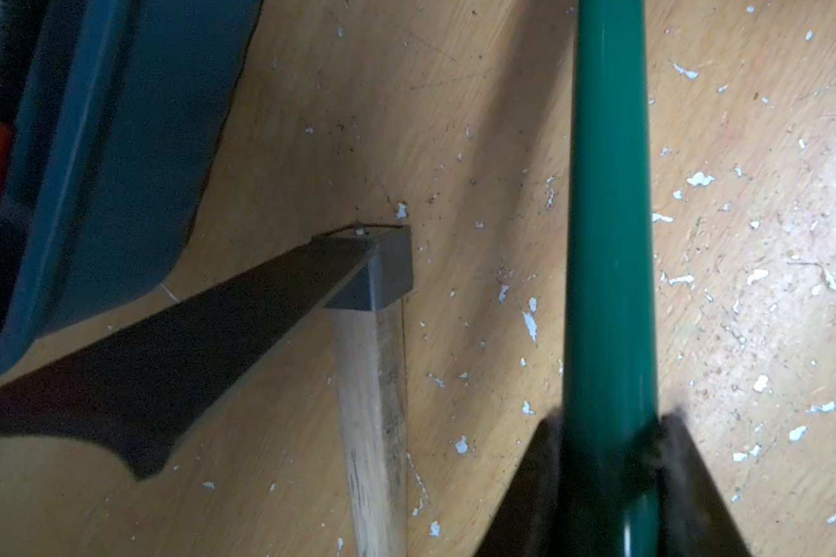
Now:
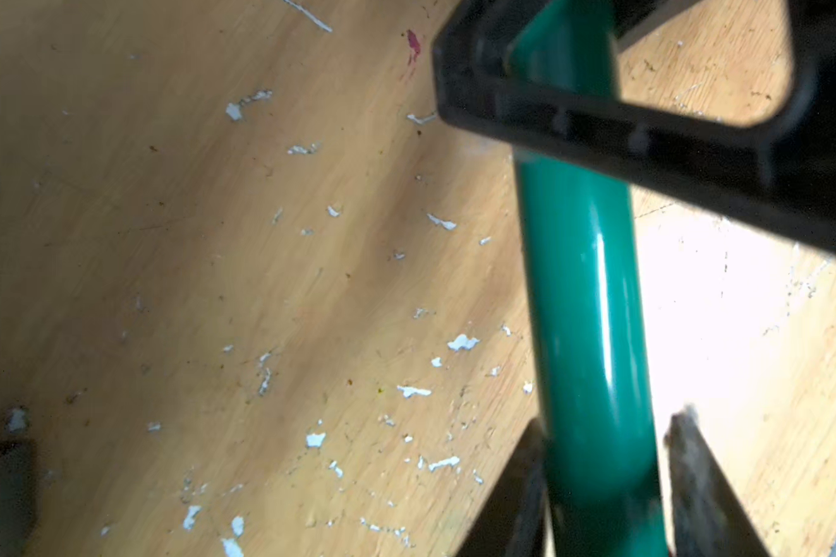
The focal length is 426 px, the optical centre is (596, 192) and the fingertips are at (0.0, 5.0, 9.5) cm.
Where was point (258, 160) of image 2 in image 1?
[544, 19]
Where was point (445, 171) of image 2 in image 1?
[690, 25]
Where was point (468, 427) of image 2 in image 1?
[702, 252]
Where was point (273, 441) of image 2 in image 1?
[555, 245]
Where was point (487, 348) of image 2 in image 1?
[720, 186]
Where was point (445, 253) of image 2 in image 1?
[687, 100]
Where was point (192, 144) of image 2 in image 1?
[499, 8]
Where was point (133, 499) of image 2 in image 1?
[468, 274]
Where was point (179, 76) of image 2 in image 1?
out of view
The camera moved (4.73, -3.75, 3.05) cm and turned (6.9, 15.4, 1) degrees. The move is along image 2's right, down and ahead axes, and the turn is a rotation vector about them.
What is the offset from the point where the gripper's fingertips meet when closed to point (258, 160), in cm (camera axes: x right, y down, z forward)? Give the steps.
In image 1: (544, 19)
Lens distortion: small
With the camera's turn undone = (544, 19) rotated by (-6.9, -15.4, -1) degrees = (423, 68)
Shift in x = 423 - 258 = 165 px
Pixels from centre = 423 - 596 = -173 px
Depth = (focal length * move right - pixels from centre * move ahead) / shift = (426 * 4.73 - (-173) * 3.05) / 165 = (2014.98 - (-527.65)) / 165 = 2542.63 / 165 = 15.4 cm
Right of the camera = (x - centre x) * depth / focal length = (258 - 596) * 15.4 / 426 = -12.2 cm
Down from the camera = (y - centre y) * depth / focal length = (160 - 192) * 15.4 / 426 = -1.2 cm
From the fingertips = (right, down, depth) - fingertips = (-12.2, -1.2, 15.4) - (0.0, 5.0, 9.5) = (-12.2, -6.2, 5.9) cm
Would closing now pinch that exact spot? no
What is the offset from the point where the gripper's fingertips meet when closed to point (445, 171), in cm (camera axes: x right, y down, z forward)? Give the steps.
In image 1: (690, 25)
Lens distortion: small
With the camera's turn undone = (690, 25) rotated by (-6.9, -15.4, -1) degrees = (570, 84)
Shift in x = 570 - 445 = 125 px
Pixels from centre = 570 - 596 = -26 px
Depth = (focal length * move right - pixels from centre * move ahead) / shift = (426 * 4.73 - (-26) * 3.05) / 125 = (2014.98 - (-79.3)) / 125 = 2094.28 / 125 = 16.8 cm
Right of the camera = (x - centre x) * depth / focal length = (445 - 596) * 16.8 / 426 = -6.0 cm
Down from the camera = (y - centre y) * depth / focal length = (171 - 192) * 16.8 / 426 = -0.8 cm
From the fingertips = (right, down, depth) - fingertips = (-6.0, -0.8, 16.8) - (0.0, 5.0, 9.5) = (-6.0, -5.8, 7.3) cm
Would closing now pinch that exact spot? no
